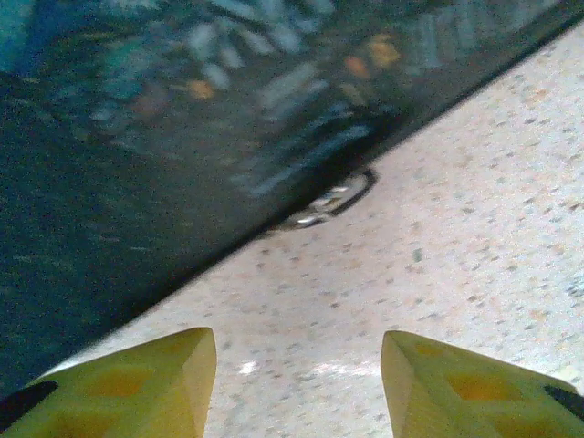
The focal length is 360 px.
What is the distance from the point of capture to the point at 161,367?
6.9 cm

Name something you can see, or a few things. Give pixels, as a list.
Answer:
- padlock (330,198)

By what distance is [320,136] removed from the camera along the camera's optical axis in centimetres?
6.4

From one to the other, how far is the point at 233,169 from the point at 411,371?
0.053 meters

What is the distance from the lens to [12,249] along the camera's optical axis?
0.072m

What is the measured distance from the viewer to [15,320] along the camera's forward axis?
0.247 ft

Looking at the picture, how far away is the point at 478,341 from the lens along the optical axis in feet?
0.493

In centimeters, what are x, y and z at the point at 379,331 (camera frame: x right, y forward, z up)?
(3.8, 15.5, -5.0)

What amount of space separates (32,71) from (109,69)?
1.5 cm

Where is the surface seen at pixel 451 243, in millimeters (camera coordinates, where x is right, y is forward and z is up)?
(65, 145, -10)

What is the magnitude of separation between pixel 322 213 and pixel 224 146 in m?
0.089

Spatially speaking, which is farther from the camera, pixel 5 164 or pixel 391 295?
pixel 391 295

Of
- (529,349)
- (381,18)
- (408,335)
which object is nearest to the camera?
(381,18)

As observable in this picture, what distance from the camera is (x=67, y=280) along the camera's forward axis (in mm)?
73

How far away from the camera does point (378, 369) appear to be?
0.518 ft

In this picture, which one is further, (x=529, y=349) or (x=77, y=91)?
(x=529, y=349)

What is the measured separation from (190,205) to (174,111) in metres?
0.018

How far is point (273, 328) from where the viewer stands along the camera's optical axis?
0.529 feet
